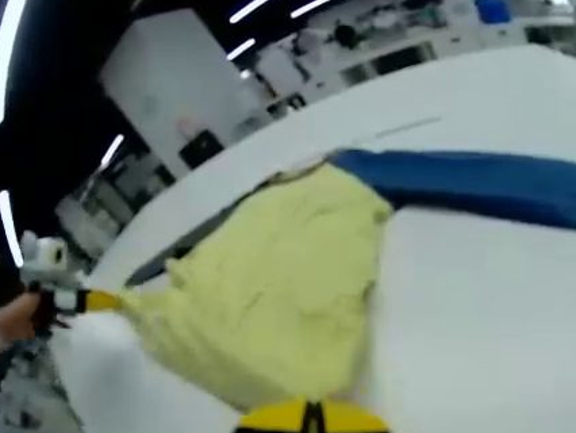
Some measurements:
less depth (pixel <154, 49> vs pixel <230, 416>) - pixel <230, 416>
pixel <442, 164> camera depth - 27.8 cm
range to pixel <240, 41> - 451.8 cm
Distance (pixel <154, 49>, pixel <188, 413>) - 343.2 cm
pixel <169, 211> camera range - 98.0 cm
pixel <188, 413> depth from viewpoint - 20.3 cm
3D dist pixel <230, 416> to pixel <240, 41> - 560.7 cm
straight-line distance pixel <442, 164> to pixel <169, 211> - 92.3 cm
